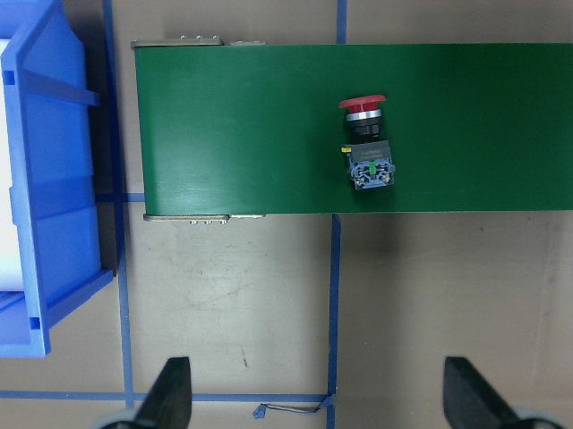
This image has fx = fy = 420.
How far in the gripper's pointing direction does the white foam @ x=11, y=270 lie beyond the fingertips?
approx. 27 centimeters
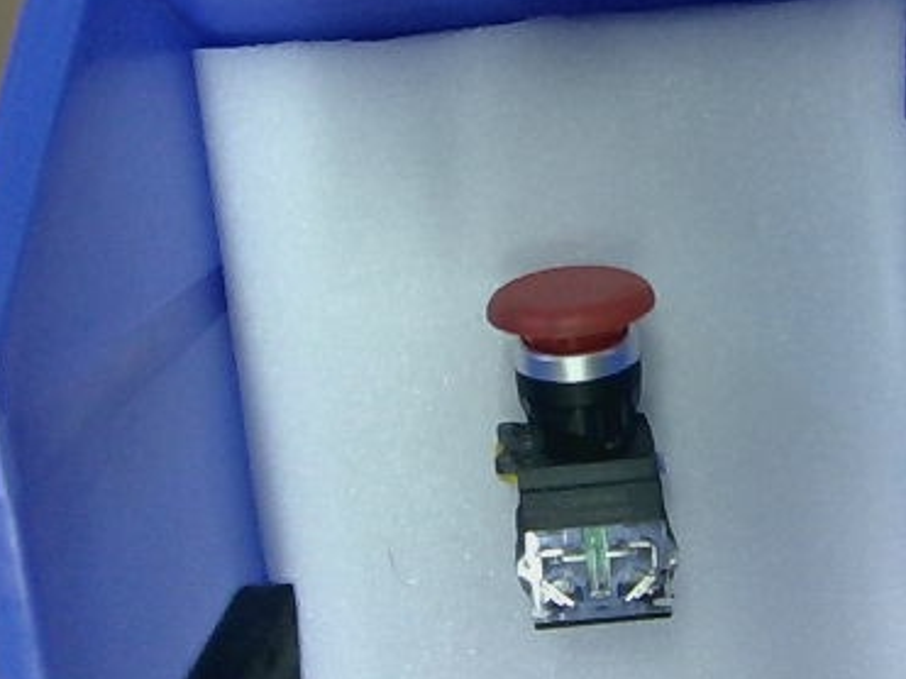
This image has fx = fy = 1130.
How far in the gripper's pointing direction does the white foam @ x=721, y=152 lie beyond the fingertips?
approx. 12 centimeters
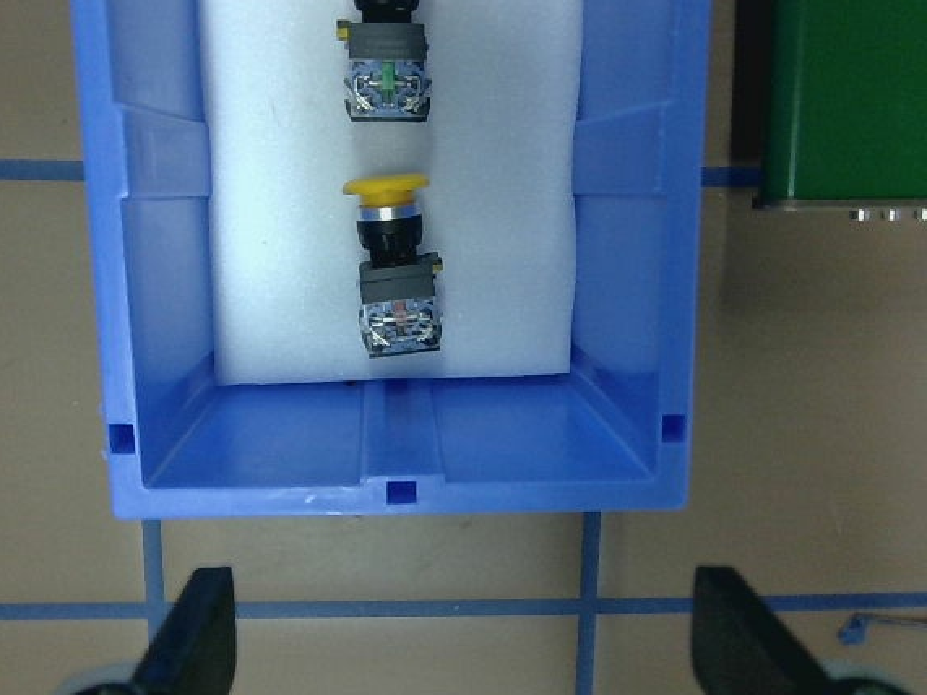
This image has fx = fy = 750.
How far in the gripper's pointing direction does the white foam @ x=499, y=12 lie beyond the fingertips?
approx. 20 centimeters
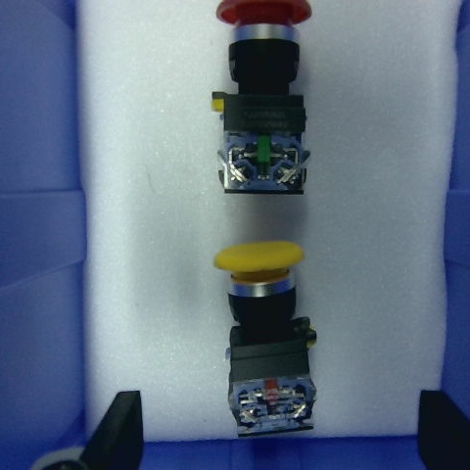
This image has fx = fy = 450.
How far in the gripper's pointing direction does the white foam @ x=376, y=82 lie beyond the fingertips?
approx. 6 centimeters
